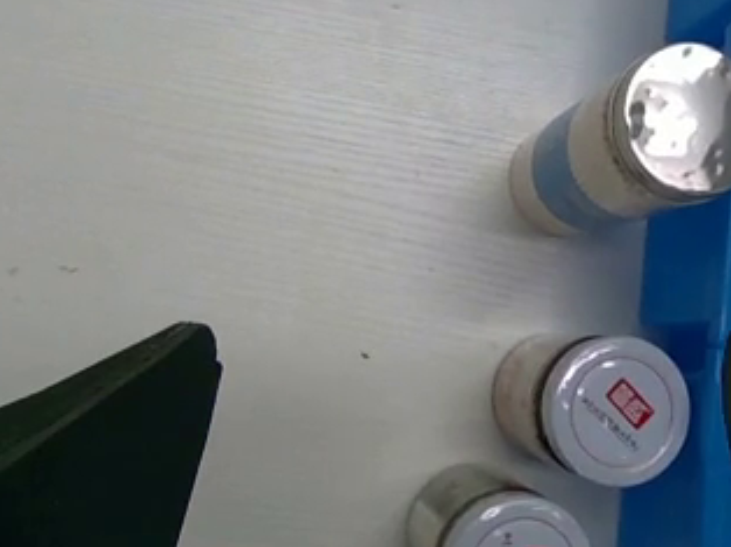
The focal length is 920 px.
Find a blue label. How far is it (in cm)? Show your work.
Location: (557, 189)
Edges: (548, 125), (586, 228)
Size in pixels = sqrt((586 - 548)^2 + (228 - 125)^2) = 110 px
True size: about 4.9 cm
Depth = focal length * true size / size in pixels = 920 * 4.9 / 110 = 41.0 cm
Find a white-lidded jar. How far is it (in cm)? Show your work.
Location: (594, 406)
Edges: (588, 477), (593, 338)
Size in pixels = sqrt((593 - 588)^2 + (477 - 338)^2) = 139 px
True size: about 5.6 cm
Depth = focal length * true size / size in pixels = 920 * 5.6 / 139 = 37.1 cm
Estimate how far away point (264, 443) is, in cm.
42.7
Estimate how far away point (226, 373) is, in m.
0.425
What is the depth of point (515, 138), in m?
0.472
